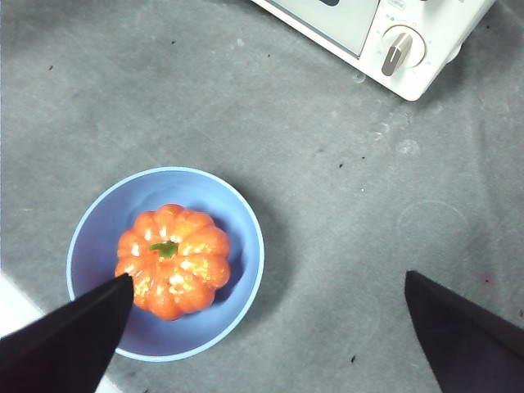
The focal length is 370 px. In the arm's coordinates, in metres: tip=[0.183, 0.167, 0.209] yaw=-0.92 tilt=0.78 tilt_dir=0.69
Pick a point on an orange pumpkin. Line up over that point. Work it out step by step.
Orange pumpkin: pixel (173, 253)
Where the gripper would land: (274, 325)
Gap right in the image: about -0.070 m
Gap up in the image: about 0.042 m
Image right, in the arm's axes = (cos(yaw), sin(yaw)) = (cos(-0.92), sin(-0.92)) = (0.606, -0.796)
Image up, in the arm's axes = (-sin(yaw), cos(yaw)) = (0.796, 0.606)
Move = gap right * image right + gap up * image up = -0.070 * (0.606, -0.796) + 0.042 * (0.796, 0.606) = (-0.009, 0.081) m
Goal = tip + move = (0.183, 0.167) + (-0.009, 0.081) = (0.174, 0.248) m
Length of the move = sqrt((-0.009)^2 + 0.081^2) = 0.081 m
Lined up already (within 0.02 m)? 0.081 >= 0.02, so no
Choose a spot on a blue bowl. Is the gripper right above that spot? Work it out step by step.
Blue bowl: pixel (151, 339)
Where the gripper would land: (274, 325)
Gap right in the image: about -0.086 m
Gap up in the image: about -0.012 m
Image right, in the arm's axes = (cos(yaw), sin(yaw)) = (cos(-0.92), sin(-0.92)) = (0.606, -0.796)
Image up, in the arm's axes = (-sin(yaw), cos(yaw)) = (0.796, 0.606)
Move = gap right * image right + gap up * image up = -0.086 * (0.606, -0.796) + (-0.012) * (0.796, 0.606) = (-0.062, 0.061) m
Goal = tip + move = (0.183, 0.167) + (-0.062, 0.061) = (0.121, 0.228) m
Length of the move = sqrt((-0.062)^2 + 0.061^2) = 0.087 m
Lined up (within 0.02 m)? 0.087 >= 0.02, so no
